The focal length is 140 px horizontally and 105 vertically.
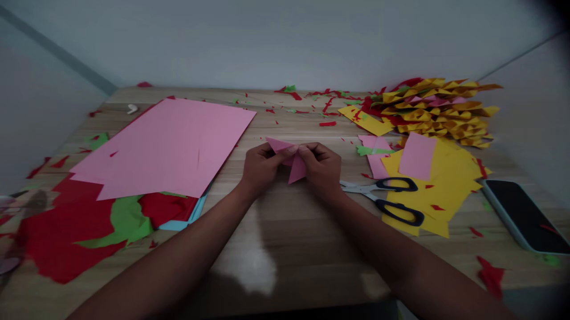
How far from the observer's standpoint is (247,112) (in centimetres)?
36.3

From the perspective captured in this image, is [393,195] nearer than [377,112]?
Yes

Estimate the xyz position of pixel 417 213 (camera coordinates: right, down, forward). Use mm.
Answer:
(234, 131, 246)

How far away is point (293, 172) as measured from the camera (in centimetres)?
24.4

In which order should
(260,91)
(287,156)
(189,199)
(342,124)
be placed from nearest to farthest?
(287,156) → (189,199) → (342,124) → (260,91)

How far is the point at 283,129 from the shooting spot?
346 mm

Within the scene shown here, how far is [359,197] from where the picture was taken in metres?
0.262

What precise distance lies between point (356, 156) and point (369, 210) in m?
0.145

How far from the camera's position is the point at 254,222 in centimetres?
23.2

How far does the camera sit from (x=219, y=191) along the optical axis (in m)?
0.263

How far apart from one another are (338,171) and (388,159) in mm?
178

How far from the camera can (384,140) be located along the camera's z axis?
0.340m

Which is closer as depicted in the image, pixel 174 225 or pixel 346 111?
pixel 174 225

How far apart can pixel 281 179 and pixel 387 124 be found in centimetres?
34.5

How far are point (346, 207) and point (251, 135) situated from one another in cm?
26.9

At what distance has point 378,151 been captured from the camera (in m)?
0.316

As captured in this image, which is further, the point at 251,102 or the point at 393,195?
the point at 251,102

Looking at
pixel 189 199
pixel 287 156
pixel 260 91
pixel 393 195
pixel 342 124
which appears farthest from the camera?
pixel 260 91

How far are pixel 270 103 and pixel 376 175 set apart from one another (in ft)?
1.168

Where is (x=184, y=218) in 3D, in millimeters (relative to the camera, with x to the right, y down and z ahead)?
(-163, 130, 226)

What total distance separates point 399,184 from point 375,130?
183mm

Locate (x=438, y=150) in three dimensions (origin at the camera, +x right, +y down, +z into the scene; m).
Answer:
(0.353, -0.026, 0.320)

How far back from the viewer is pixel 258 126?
0.345 m
